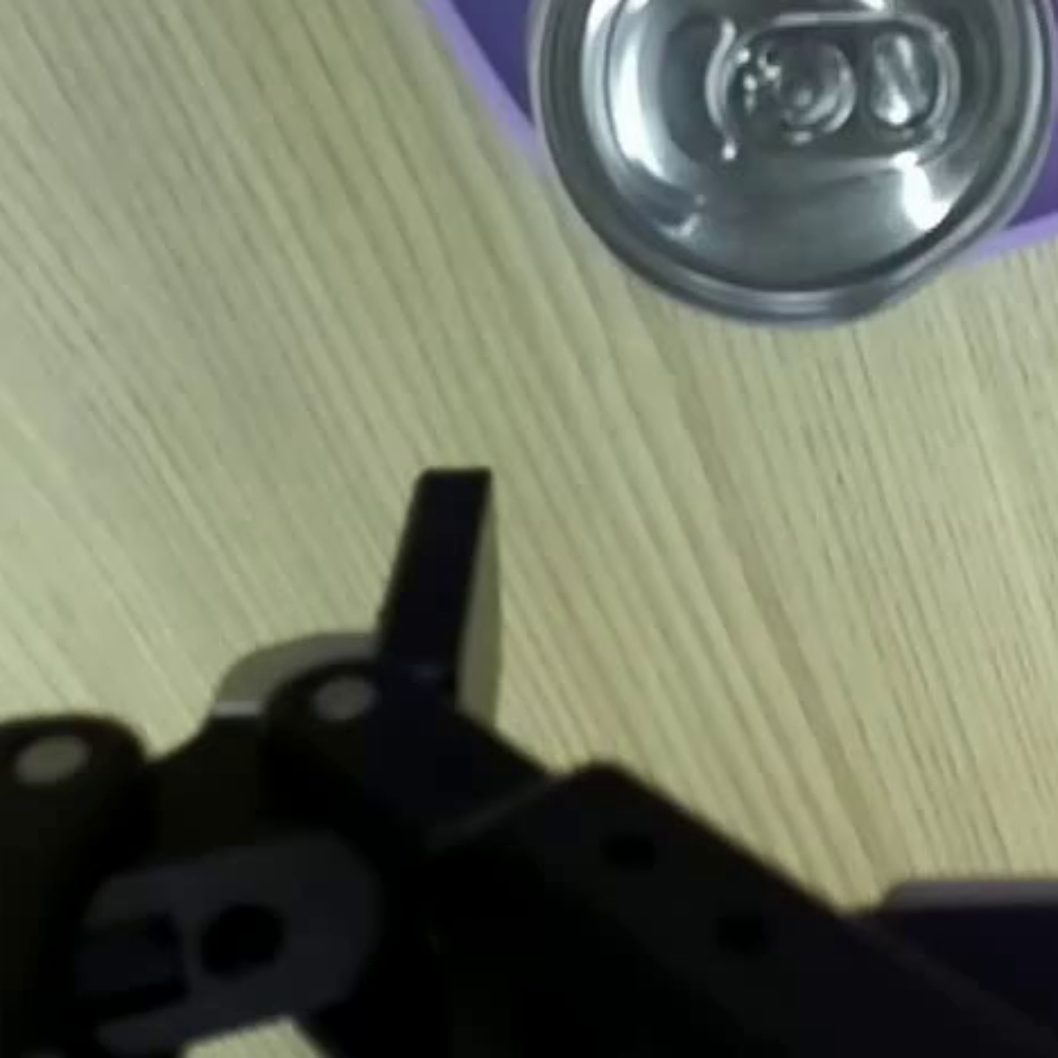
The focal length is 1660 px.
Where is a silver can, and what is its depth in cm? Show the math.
Location: (792, 32)
Edges: (530, 63), (1054, 63)
Apparent size = 1054 − 530 = 524 px
Actual size ≈ 5.8 cm
Distance = focal length × actual size / apparent size = 1660 × 5.8 / 524 = 18.4 cm
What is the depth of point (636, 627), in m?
0.323
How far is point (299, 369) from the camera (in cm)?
30.3
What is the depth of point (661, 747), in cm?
33.5
